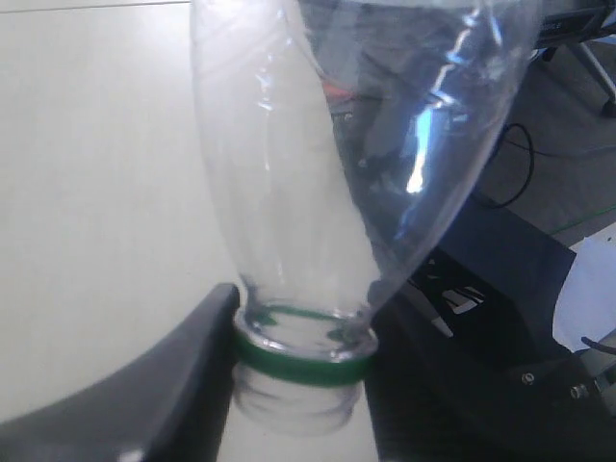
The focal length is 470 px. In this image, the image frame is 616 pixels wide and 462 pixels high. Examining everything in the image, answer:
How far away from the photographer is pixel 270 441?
1.170ft

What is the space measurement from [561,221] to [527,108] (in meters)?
0.38

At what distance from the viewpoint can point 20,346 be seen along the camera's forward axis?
0.40m

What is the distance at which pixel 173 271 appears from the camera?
1.438 ft

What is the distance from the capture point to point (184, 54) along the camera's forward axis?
0.63 m

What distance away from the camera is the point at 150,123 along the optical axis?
550 millimetres

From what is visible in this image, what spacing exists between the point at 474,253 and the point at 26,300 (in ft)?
1.36

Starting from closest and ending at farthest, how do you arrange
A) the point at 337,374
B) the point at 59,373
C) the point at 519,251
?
the point at 337,374
the point at 59,373
the point at 519,251

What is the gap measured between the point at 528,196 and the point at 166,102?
0.93m

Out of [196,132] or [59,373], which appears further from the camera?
[196,132]

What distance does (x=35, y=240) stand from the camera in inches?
17.96

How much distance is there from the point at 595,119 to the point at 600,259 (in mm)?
1033

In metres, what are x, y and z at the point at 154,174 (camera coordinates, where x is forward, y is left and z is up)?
(0.505, 0.161, 0.037)

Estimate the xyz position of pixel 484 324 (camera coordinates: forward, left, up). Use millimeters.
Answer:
(477, -178, -115)

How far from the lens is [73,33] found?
2.127ft

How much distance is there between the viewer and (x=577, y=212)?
3.746 ft

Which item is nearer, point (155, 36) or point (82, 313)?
point (82, 313)

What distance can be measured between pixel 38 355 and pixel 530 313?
0.42 m

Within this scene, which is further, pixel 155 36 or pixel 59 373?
pixel 155 36

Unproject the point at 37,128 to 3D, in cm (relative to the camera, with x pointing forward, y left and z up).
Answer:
(54.3, 30.5, 9.2)

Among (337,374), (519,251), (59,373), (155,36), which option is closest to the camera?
(337,374)

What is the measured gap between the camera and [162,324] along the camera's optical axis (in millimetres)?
409

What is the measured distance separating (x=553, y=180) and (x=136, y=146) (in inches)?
41.29
